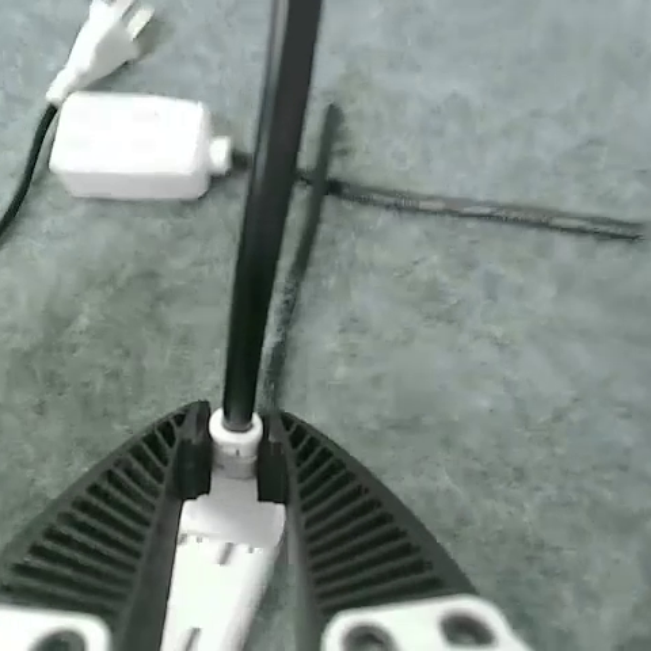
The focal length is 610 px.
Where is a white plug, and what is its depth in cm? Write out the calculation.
Location: (125, 148)
Opposite edges: (54, 142), (230, 153)
Apparent size = √((230 − 54)² + (153 − 142)²) = 176 px
Real size ≈ 6.1 cm
Distance = focal length × real size / apparent size = 610 × 6.1 / 176 = 21.1 cm
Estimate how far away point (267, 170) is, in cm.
9.4
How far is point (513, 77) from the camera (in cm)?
21.3
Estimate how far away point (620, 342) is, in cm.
18.0
